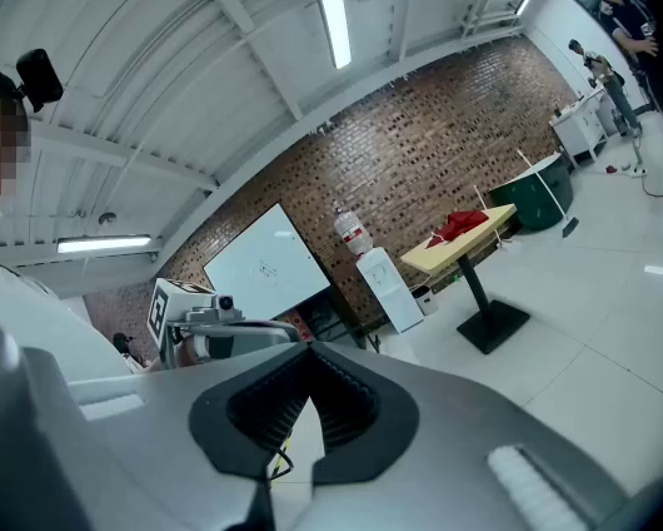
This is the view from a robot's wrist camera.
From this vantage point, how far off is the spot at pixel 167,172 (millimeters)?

Approx. 1429 mm

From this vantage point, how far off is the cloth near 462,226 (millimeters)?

Approx. 1028 mm

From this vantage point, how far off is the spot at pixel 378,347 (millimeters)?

Approx. 1813 mm

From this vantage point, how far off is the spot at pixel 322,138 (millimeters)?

Approx. 2014 mm

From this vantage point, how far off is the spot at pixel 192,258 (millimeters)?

Approx. 2478 mm

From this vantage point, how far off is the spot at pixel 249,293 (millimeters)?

Approx. 1781 mm

